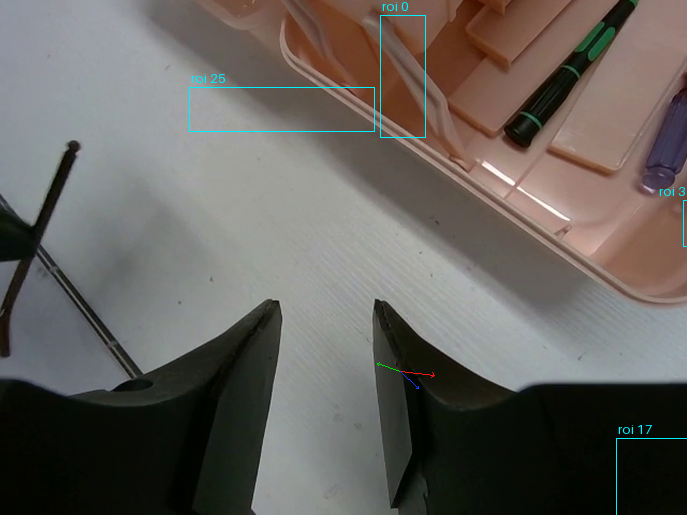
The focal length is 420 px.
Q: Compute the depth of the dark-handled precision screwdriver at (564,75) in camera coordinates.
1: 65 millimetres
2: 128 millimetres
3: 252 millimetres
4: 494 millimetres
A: 3
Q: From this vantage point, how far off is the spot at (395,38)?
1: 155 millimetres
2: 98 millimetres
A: 1
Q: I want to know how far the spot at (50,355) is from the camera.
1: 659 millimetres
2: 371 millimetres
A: 2
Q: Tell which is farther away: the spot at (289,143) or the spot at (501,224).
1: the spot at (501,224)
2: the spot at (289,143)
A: 2
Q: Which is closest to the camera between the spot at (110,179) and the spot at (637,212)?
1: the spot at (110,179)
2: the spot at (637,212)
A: 2
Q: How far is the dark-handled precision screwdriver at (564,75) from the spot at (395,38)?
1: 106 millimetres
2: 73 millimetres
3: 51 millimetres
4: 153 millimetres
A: 4
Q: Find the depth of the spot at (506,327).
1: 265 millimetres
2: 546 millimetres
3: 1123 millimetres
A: 1
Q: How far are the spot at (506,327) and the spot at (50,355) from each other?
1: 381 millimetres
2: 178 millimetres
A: 1
